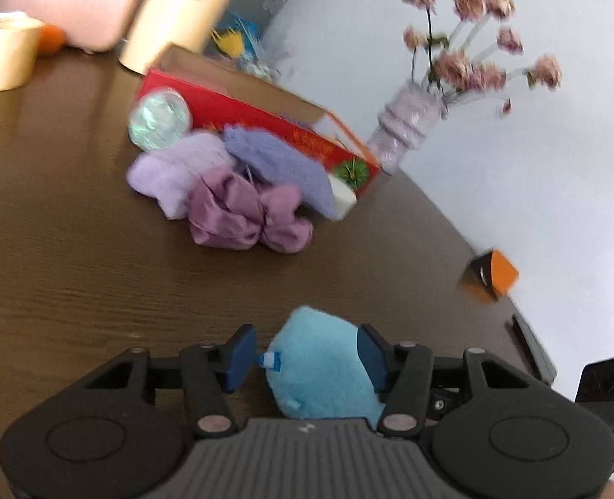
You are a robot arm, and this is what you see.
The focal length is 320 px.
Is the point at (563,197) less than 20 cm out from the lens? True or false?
false
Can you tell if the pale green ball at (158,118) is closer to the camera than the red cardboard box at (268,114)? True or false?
true
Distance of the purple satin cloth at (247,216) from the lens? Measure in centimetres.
22.6 cm
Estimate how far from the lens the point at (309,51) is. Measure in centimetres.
173.4 cm
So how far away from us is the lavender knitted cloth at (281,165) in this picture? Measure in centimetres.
28.7 cm
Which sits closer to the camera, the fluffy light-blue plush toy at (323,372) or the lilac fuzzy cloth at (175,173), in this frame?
the fluffy light-blue plush toy
